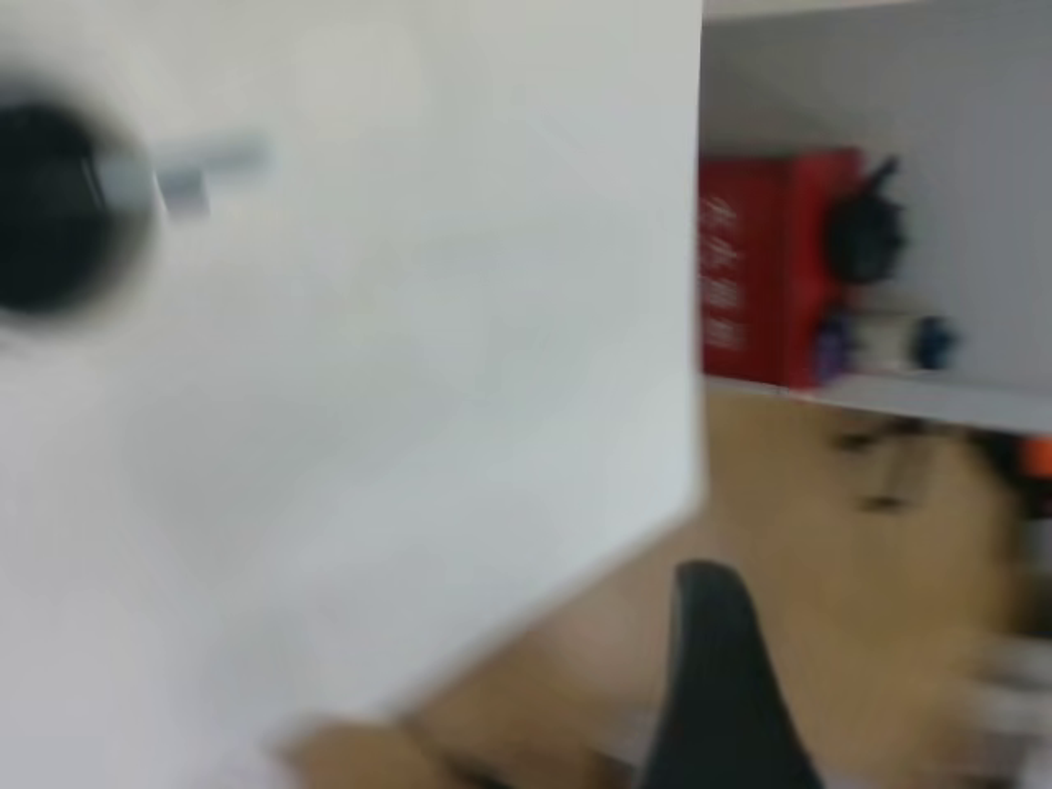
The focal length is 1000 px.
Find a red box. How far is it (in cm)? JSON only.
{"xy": [768, 288], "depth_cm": 155.8}
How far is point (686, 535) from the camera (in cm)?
232.3
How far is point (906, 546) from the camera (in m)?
3.43
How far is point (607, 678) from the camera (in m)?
2.12
